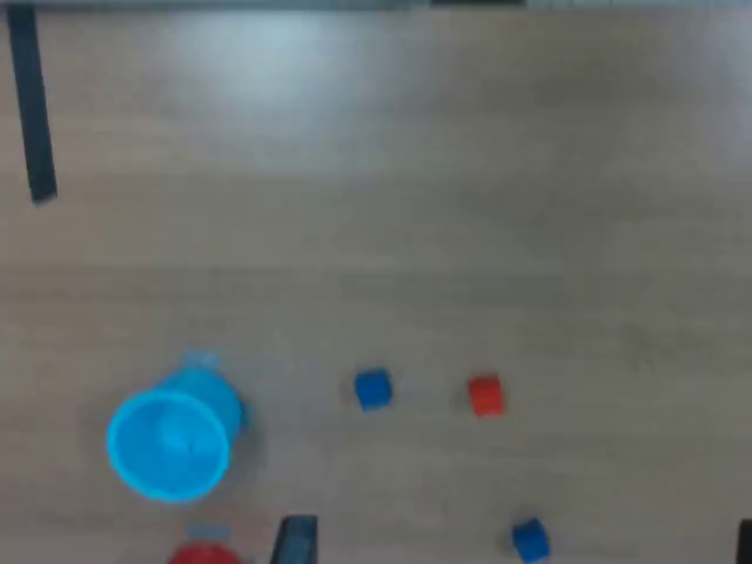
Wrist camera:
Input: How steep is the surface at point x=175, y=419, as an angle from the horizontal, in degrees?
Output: 1
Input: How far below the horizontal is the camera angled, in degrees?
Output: 73
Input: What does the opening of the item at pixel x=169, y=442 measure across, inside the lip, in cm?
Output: 9
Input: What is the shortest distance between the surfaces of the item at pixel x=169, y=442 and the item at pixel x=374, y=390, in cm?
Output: 10
